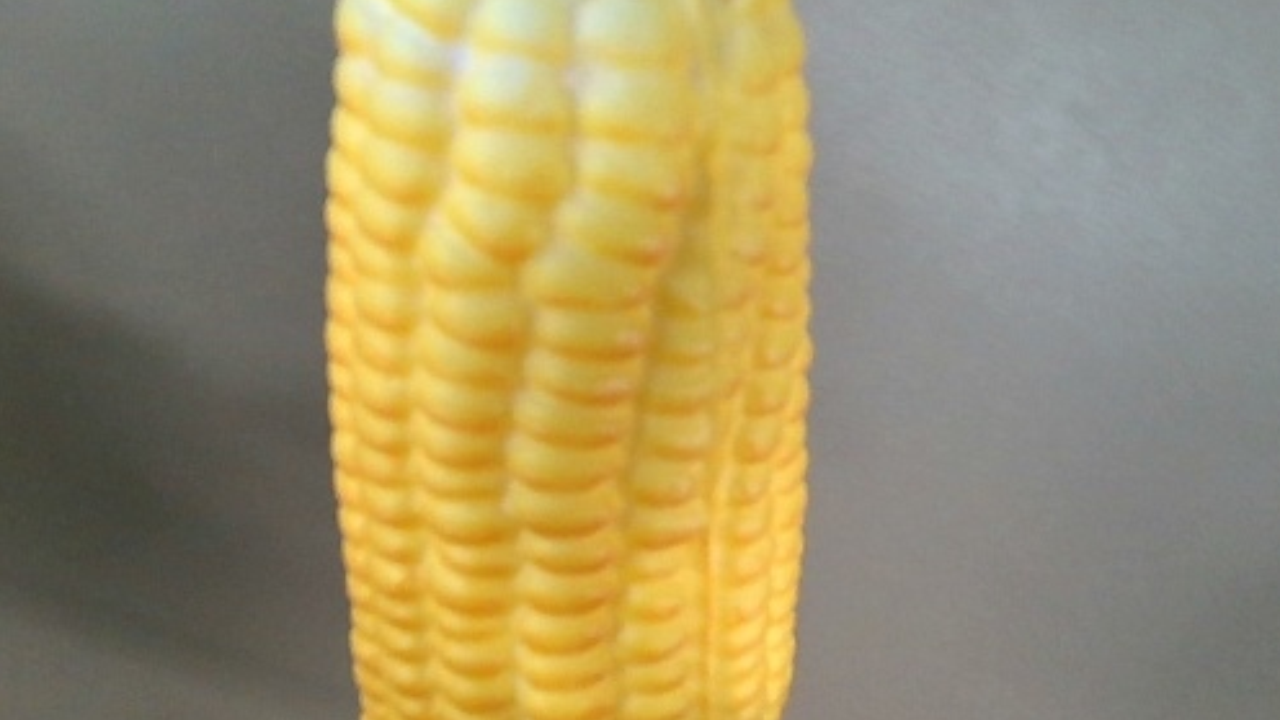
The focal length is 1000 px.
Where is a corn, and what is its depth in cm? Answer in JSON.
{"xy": [576, 427], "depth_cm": 8.6}
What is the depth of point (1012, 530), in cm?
34.8
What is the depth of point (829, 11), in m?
0.303
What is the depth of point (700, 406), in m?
0.089
